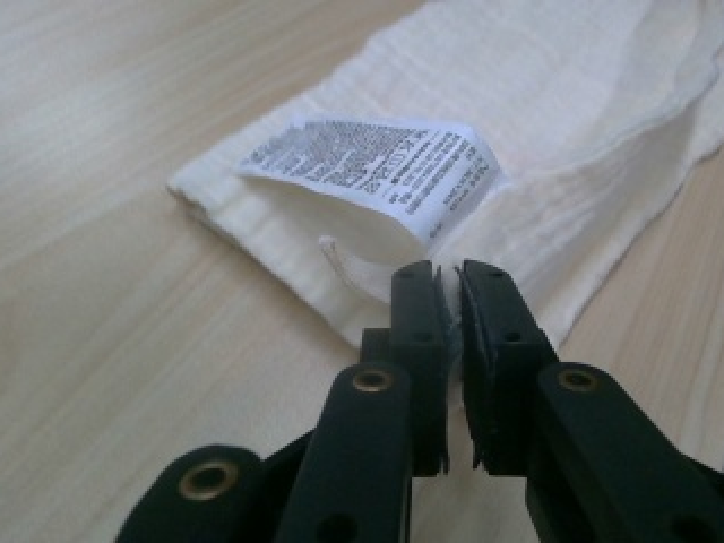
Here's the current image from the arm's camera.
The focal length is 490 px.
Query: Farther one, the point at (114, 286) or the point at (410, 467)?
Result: point at (114, 286)
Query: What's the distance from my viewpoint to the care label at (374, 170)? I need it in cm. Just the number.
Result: 12.7
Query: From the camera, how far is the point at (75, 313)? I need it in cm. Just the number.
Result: 14.1
